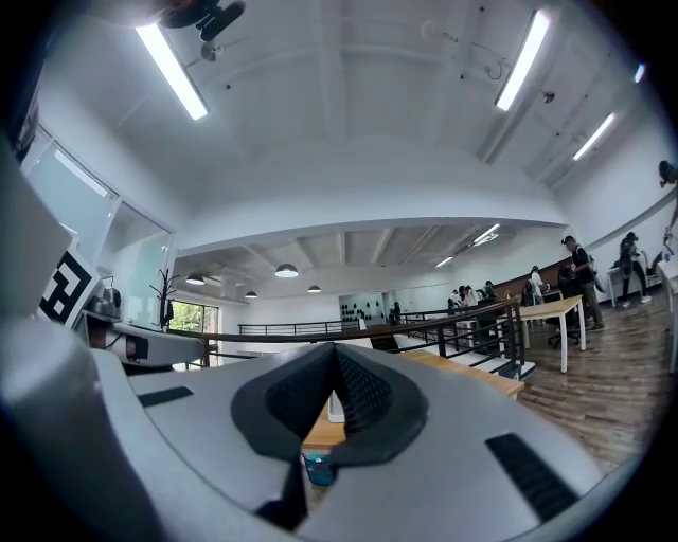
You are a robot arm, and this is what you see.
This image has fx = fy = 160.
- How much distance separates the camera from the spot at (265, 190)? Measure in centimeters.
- 209.9cm
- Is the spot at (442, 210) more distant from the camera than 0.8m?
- yes
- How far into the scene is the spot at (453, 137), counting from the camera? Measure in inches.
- 78.8in
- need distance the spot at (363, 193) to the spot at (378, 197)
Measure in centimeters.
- 20.2cm
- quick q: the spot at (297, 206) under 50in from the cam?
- no
